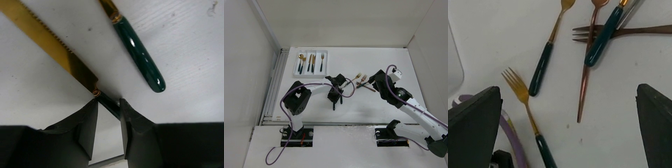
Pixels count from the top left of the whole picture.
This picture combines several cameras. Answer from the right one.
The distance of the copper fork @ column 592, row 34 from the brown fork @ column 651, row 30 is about 3.0 inches.
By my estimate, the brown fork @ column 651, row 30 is 13.0 inches from the camera.
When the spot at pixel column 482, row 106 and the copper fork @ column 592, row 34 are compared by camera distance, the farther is the copper fork @ column 592, row 34.
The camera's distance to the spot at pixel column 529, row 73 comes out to 17.3 inches.
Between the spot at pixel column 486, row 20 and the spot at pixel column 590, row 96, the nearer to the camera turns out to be the spot at pixel column 590, row 96.
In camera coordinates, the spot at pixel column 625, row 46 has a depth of 13.9 inches.
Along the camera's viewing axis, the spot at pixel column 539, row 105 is 16.9 inches out.
